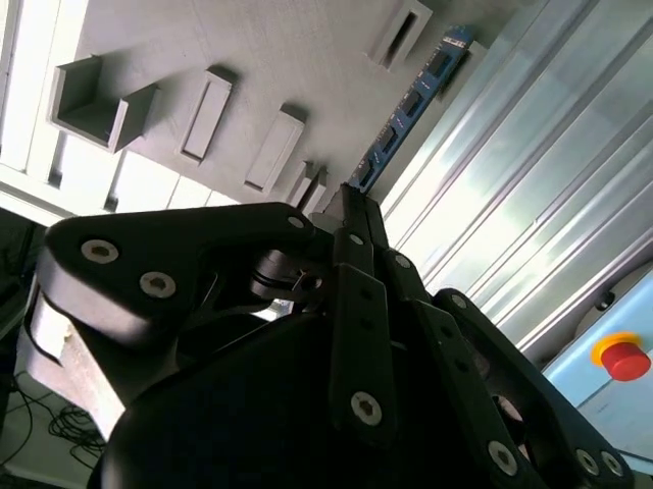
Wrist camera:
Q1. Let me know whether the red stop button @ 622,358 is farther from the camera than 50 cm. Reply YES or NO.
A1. NO

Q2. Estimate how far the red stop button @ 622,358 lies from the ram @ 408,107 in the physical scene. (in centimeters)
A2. 26.3 cm

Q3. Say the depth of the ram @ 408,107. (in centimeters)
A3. 16.1 cm

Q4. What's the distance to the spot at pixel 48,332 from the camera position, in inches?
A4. 3.0 in

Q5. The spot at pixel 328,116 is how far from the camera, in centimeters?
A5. 24.8 cm

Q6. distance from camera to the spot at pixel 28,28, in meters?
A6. 0.229 m

